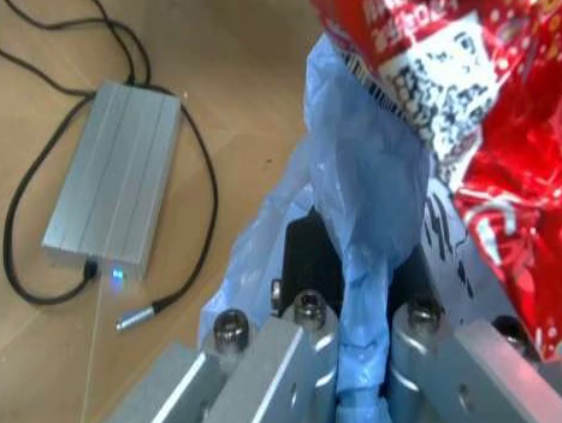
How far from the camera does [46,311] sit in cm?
56.9

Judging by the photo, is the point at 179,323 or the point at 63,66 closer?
the point at 179,323

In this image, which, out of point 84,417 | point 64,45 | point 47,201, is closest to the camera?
point 84,417

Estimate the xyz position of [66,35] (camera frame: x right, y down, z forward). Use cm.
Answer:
(-41.2, -25.5, 78.3)

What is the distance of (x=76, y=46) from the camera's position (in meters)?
0.775

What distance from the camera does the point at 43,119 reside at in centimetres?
69.5

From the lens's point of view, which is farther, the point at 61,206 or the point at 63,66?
the point at 63,66

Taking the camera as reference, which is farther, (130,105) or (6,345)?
(130,105)

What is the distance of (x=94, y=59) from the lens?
2.527ft

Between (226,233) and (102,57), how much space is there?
37.1cm

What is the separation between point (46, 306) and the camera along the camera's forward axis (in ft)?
1.875

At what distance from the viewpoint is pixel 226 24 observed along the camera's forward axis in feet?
2.882

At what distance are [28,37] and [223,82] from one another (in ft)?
1.187

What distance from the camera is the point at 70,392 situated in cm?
53.2

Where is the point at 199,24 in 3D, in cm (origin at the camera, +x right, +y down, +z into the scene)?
(-17.6, -30.4, 86.2)

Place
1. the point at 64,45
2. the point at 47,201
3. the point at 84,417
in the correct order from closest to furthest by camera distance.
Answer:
1. the point at 84,417
2. the point at 47,201
3. the point at 64,45

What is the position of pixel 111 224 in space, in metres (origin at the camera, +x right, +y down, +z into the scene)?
(-0.248, 0.015, 0.593)

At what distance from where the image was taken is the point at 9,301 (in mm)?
566

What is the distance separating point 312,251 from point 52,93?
0.759 m

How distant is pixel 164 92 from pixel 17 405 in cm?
44.9

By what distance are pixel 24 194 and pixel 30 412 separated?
0.255 metres

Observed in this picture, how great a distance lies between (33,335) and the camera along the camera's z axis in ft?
1.813

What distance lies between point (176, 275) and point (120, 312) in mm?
86
